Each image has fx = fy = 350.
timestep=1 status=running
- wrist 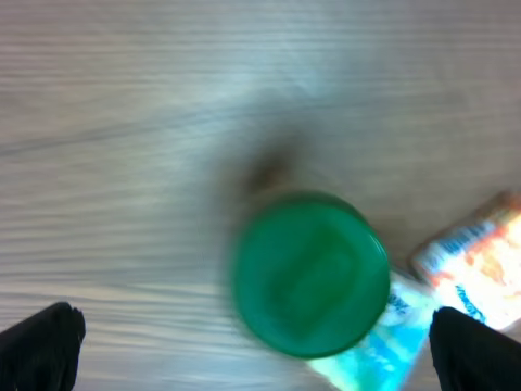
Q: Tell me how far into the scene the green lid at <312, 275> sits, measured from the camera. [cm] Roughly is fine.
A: Approx. 13 cm.
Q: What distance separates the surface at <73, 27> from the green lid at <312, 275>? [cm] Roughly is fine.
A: Approx. 19 cm.
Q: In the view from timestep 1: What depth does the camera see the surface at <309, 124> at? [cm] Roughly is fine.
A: Approx. 21 cm.
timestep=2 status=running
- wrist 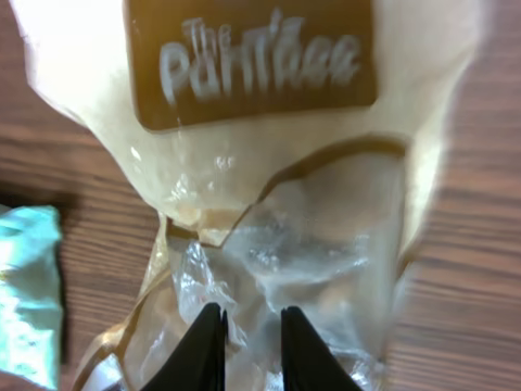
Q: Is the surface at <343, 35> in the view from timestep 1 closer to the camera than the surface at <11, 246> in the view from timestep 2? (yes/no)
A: No.
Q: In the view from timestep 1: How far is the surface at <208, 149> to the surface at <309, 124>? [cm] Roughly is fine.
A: Approx. 6 cm.
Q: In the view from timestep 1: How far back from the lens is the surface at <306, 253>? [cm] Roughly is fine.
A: Approx. 13 cm.
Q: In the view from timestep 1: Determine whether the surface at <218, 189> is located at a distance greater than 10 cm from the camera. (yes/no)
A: Yes.
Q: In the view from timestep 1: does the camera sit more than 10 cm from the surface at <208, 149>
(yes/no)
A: Yes.
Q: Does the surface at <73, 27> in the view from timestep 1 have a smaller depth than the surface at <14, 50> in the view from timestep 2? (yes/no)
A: No.
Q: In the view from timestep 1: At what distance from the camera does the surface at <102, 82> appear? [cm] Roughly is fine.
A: Approx. 21 cm.
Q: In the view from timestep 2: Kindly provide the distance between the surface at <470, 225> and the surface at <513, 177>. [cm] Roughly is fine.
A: Approx. 2 cm.
